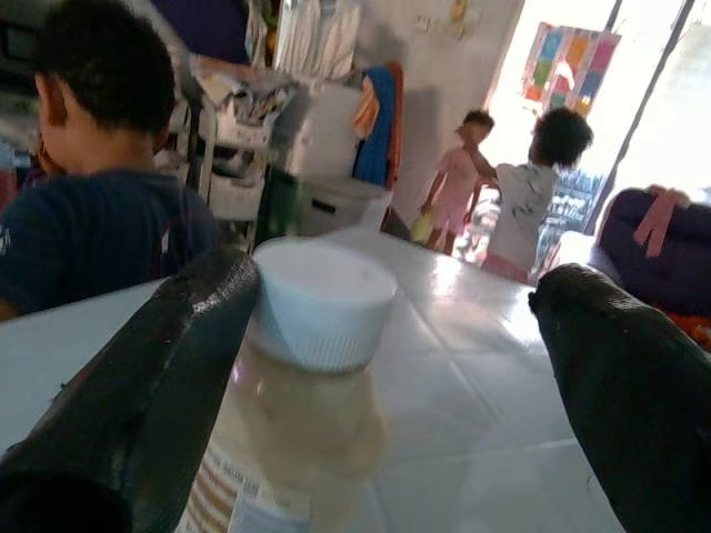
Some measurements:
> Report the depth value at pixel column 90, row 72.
564 millimeters
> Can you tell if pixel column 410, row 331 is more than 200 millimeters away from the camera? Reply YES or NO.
YES
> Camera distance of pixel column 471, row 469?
259 millimeters
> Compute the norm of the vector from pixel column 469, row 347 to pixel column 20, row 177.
1059 millimeters
